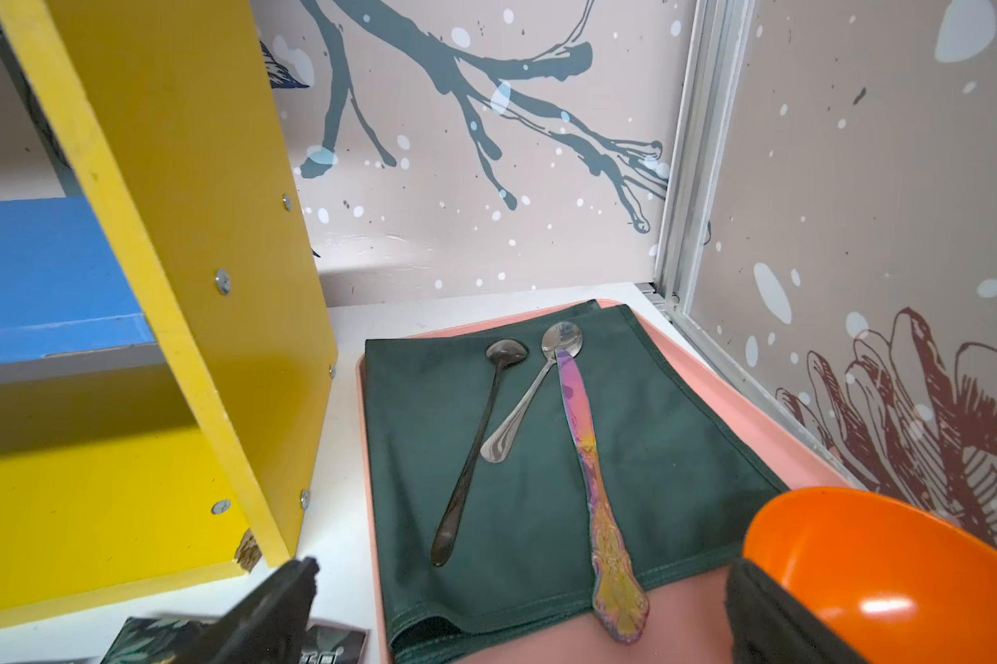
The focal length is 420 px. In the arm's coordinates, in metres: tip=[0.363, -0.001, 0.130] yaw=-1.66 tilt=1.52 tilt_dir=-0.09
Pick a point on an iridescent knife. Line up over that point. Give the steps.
Iridescent knife: at (593, 490)
Spot straight below the gripper: below the picture
Offset right in the picture ≈ 0.049 m
Offset up in the picture ≈ 0.120 m
Picture right, in the arm's axes = (cos(yaw), sin(yaw)) = (cos(-1.66), sin(-1.66)) = (-0.089, -0.996)
Picture up, in the arm's axes = (-sin(yaw), cos(yaw)) = (0.996, -0.089)
Move = offset right · picture right + offset up · picture up = 0.049 · (-0.089, -0.996) + 0.120 · (0.996, -0.089) = (0.115, -0.059) m
Target = tip + move = (0.363, -0.001) + (0.115, -0.059) = (0.478, -0.060) m
Distance to move = √(0.115² + (-0.059)²) = 0.129 m
Lined up to begin with (within 0.02 m)? 0.129 ≥ 0.02, so no
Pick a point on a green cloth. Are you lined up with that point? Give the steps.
Green cloth: at (527, 463)
Spot straight below the gripper: below the picture
Offset right in the picture ≈ 0.010 m
Offset up in the picture ≈ 0.143 m
Picture right, in the arm's axes = (cos(yaw), sin(yaw)) = (cos(-1.66), sin(-1.66)) = (-0.089, -0.996)
Picture up, in the arm's axes = (-sin(yaw), cos(yaw)) = (0.996, -0.089)
Move = offset right · picture right + offset up · picture up = 0.010 · (-0.089, -0.996) + 0.143 · (0.996, -0.089) = (0.142, -0.023) m
Target = tip + move = (0.363, -0.001) + (0.142, -0.023) = (0.505, -0.024) m
Distance to move = √(0.142² + (-0.023)²) = 0.144 m
Lined up (within 0.02 m)? 0.144 ≥ 0.02, so no
